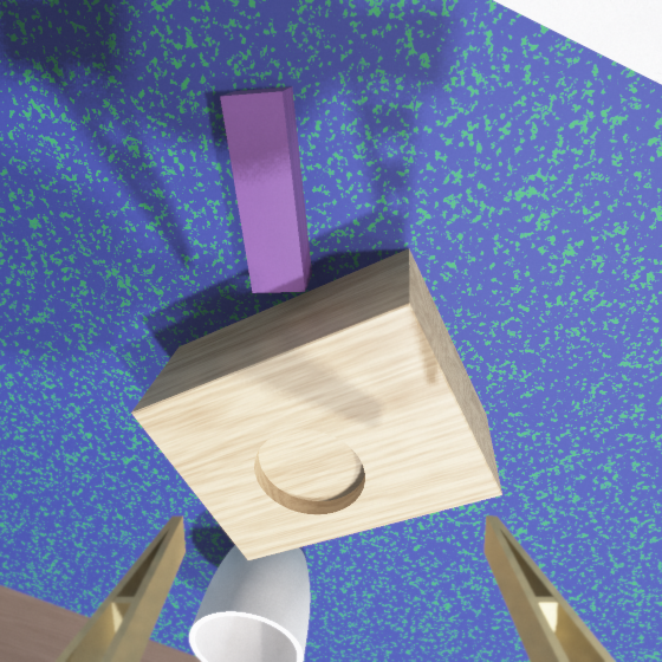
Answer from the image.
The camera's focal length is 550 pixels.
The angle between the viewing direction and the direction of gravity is 30 deg.
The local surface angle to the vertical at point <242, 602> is 0 deg.
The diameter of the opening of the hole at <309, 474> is 1.5 inches.
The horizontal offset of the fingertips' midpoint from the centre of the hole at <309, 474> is 1.4 inches.
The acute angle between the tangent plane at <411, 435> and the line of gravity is 90 deg.
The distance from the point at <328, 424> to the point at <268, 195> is 3.0 inches.
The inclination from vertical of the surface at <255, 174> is 90 deg.
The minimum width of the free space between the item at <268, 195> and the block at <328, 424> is 0.2 inches.
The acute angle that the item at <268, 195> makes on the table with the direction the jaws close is 86 deg.
